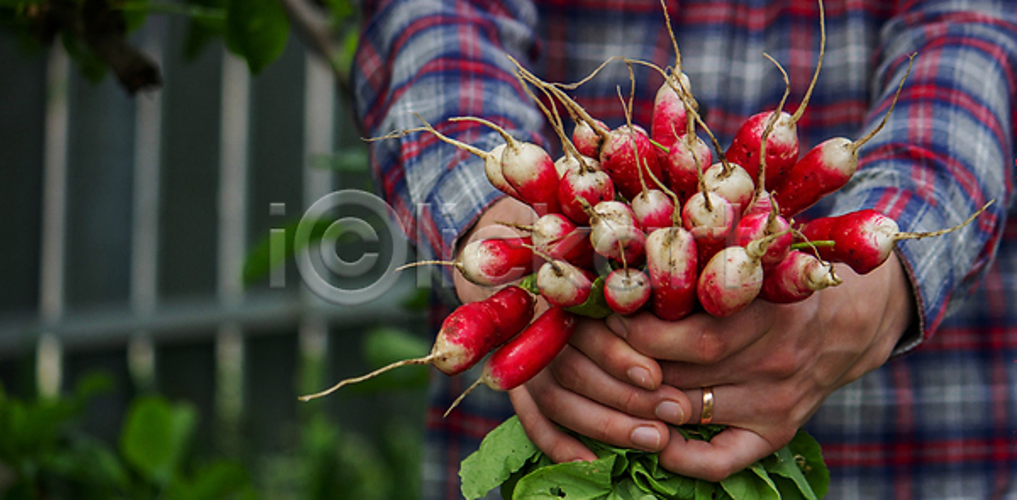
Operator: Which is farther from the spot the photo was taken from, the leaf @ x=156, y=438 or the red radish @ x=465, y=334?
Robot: That would be the leaf.
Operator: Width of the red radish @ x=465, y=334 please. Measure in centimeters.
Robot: Maybe 2.2 centimeters.
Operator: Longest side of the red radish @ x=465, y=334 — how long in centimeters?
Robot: I'd guess 9.6 centimeters.
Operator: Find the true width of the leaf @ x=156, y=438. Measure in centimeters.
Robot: The leaf @ x=156, y=438: about 5.1 centimeters.
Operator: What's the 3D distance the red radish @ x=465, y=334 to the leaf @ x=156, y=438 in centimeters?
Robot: Estimated: 49.4 centimeters.
